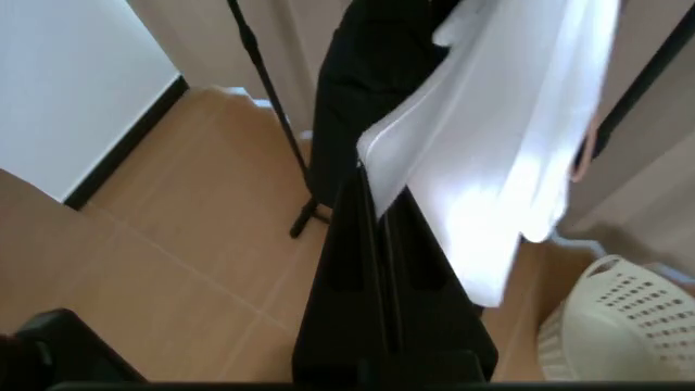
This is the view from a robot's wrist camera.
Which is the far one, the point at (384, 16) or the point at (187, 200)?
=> The point at (187, 200)
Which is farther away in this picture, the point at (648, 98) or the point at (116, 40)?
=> The point at (116, 40)
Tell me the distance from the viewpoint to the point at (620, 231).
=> 115.8 centimeters
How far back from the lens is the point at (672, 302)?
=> 93.7 centimeters
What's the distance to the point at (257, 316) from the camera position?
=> 132.2 centimeters
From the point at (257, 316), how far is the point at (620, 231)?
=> 129.4 centimeters
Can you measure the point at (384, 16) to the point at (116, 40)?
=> 155.6 centimeters
